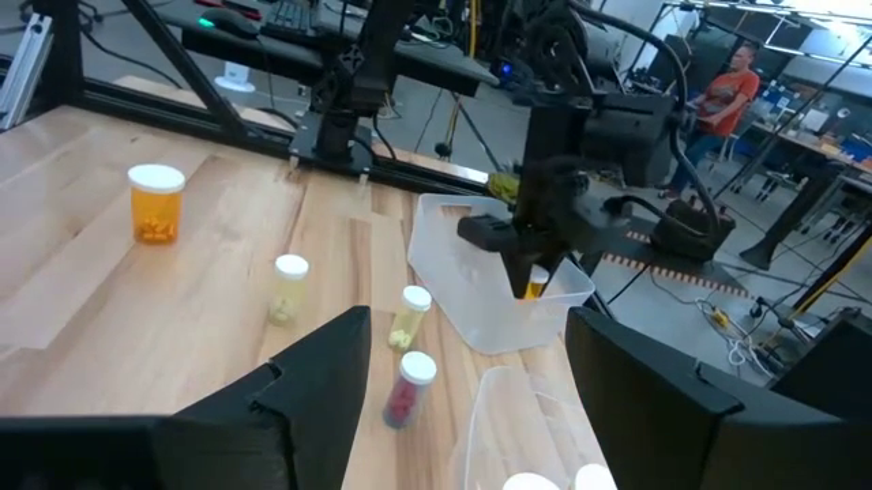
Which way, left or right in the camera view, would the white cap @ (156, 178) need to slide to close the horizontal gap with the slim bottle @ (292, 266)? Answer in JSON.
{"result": "right"}

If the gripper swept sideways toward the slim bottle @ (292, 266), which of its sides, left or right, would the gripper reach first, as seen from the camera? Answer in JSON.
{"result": "right"}

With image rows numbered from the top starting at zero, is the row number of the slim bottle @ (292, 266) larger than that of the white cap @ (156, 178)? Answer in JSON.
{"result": "yes"}

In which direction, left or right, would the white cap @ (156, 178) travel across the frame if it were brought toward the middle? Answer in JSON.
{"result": "right"}

